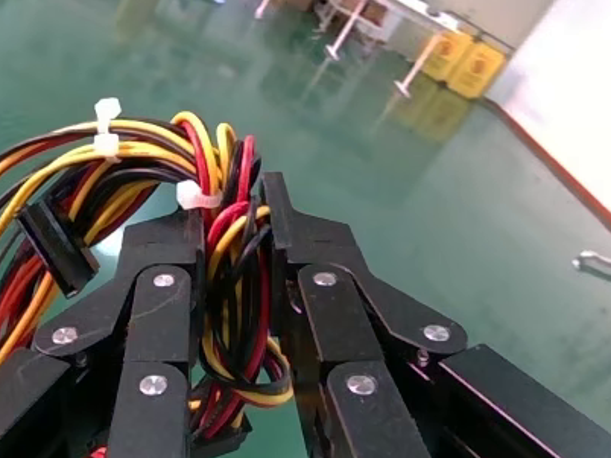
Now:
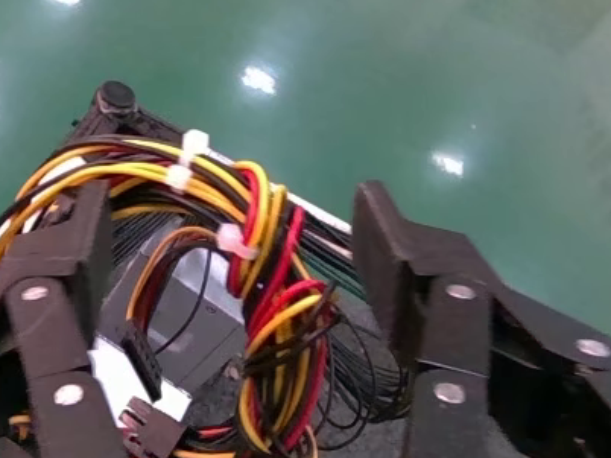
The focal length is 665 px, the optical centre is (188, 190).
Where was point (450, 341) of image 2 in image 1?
on the gripper
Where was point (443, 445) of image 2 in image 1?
on the gripper
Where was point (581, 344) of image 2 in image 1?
on the gripper
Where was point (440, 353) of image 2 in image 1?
on the gripper
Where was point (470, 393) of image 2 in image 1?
on the gripper
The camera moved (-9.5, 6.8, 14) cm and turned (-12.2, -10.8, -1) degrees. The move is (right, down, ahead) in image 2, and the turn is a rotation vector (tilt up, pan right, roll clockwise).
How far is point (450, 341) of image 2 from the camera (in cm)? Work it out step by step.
Match in image 1: it moves with the camera, so can't triangulate
Depth by eye ≈ 10.3 cm
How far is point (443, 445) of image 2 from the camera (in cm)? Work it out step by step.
Match in image 1: it moves with the camera, so can't triangulate
Depth by eye ≈ 8.3 cm
